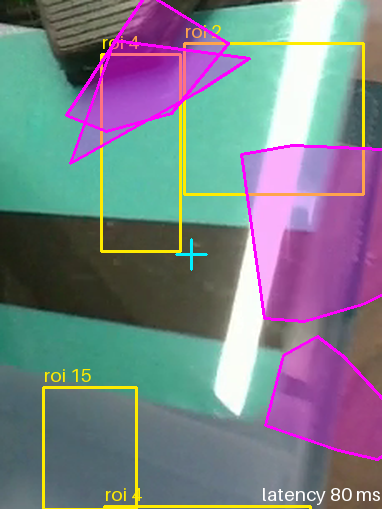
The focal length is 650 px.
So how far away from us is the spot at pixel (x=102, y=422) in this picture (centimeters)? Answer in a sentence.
Along the camera's viewing axis, the spot at pixel (x=102, y=422) is 12.1 cm out.
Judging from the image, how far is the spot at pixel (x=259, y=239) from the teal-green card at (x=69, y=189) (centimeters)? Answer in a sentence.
The segment joining the spot at pixel (x=259, y=239) and the teal-green card at (x=69, y=189) has a length of 2.7 cm.
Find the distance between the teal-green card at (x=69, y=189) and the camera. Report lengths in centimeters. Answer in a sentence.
The depth of the teal-green card at (x=69, y=189) is 8.2 cm.
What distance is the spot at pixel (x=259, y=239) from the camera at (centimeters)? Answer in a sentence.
In this image, the depth of the spot at pixel (x=259, y=239) is roughly 6.9 cm.
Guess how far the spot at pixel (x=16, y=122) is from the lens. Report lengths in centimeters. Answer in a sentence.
By my estimate, the spot at pixel (x=16, y=122) is 9.2 cm from the camera.
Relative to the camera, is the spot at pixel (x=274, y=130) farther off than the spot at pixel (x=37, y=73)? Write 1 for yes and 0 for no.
0
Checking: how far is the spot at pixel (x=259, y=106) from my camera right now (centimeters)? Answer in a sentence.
The z-distance from the camera to the spot at pixel (x=259, y=106) is 7.6 cm.
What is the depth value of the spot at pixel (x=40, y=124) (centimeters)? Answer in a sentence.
From the viewpoint of this photo, the spot at pixel (x=40, y=124) is 8.9 cm away.
